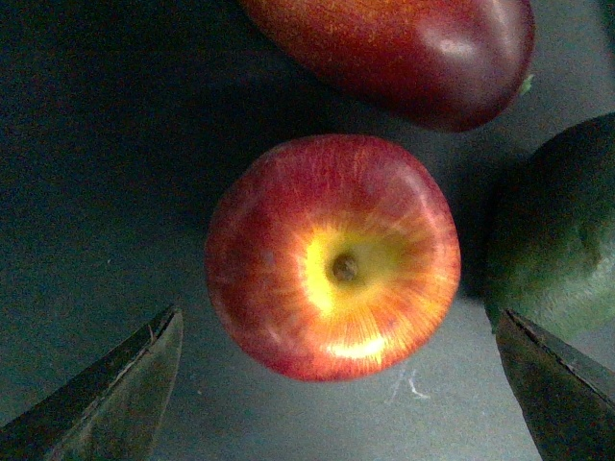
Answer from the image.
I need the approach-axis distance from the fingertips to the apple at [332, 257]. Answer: 1.0 centimetres
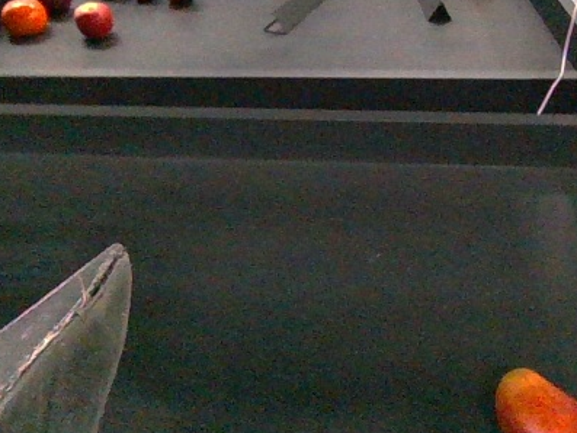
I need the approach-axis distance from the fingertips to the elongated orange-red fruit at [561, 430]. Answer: 19.8 centimetres
